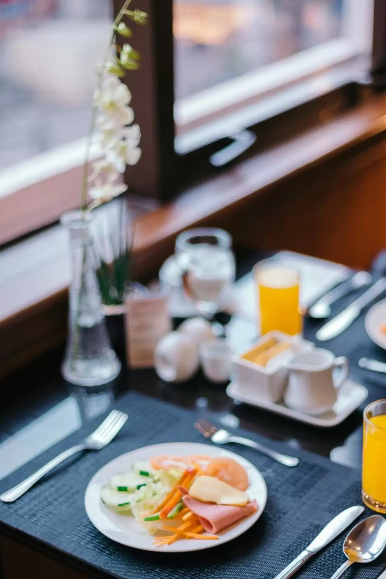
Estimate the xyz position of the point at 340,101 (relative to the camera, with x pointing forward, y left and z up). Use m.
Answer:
(2.91, -0.51, 0.66)

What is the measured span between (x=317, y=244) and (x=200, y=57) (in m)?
0.67

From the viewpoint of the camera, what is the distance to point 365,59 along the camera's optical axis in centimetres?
317

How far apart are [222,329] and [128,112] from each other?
49 cm

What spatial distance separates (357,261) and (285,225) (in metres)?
0.57

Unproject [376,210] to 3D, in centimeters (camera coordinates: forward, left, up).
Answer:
(296, -65, 28)

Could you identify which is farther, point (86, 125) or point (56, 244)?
point (86, 125)

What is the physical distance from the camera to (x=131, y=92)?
6.49 ft

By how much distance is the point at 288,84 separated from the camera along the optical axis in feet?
9.24

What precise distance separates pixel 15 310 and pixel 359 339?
25.0 inches

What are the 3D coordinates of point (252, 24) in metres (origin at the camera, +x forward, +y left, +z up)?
(2.72, -0.19, 0.86)

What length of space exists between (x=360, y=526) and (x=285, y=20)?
218 cm

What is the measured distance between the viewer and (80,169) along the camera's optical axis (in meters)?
2.09

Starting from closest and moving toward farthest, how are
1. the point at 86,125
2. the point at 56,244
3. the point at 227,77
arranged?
the point at 56,244
the point at 86,125
the point at 227,77

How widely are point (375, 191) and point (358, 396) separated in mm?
1697

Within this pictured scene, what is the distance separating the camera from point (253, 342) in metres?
1.55

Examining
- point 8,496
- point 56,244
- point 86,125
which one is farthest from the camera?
point 86,125

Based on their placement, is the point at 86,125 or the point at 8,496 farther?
the point at 86,125

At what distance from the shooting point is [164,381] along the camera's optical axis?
145 centimetres

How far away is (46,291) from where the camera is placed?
1564mm

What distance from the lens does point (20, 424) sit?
4.35 ft

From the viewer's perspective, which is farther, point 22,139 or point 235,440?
point 22,139

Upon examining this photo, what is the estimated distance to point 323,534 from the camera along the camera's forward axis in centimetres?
104
